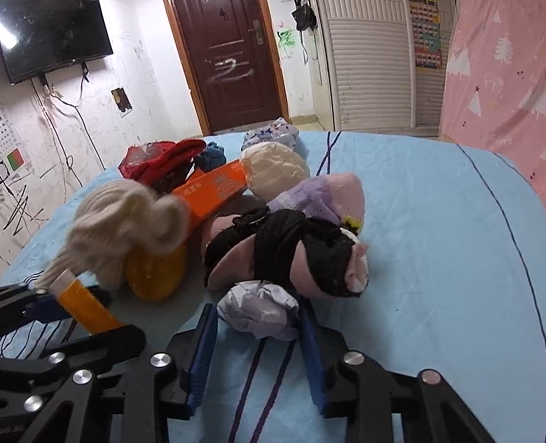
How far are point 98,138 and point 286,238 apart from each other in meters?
1.604

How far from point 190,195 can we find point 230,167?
0.175 ft

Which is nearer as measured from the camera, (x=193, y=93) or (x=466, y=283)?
(x=466, y=283)

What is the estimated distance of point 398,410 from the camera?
0.193 ft

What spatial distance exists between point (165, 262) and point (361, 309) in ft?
0.358

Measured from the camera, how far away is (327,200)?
0.470 ft

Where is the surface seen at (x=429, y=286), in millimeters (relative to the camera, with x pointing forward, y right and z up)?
(129, 91, -35)

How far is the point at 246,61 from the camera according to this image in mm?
2214

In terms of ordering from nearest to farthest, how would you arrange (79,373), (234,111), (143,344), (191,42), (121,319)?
(79,373)
(143,344)
(121,319)
(191,42)
(234,111)

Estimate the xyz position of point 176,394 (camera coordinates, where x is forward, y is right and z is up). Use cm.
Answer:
(6.0, -2.7, -4.9)

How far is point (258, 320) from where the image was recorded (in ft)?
0.339

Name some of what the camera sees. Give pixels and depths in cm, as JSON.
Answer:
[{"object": "light blue cloth-covered table", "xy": [448, 253], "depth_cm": 14.6}, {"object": "yellow tube", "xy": [85, 302], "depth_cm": 9.6}, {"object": "crumpled paper ball", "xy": [259, 306], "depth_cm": 10.4}]

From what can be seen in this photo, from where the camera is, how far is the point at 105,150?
1.318 meters

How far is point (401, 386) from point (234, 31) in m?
2.723

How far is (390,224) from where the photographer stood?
175mm

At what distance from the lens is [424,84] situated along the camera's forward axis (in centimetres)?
181.4

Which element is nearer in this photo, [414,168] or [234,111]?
[414,168]

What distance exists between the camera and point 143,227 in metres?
0.114
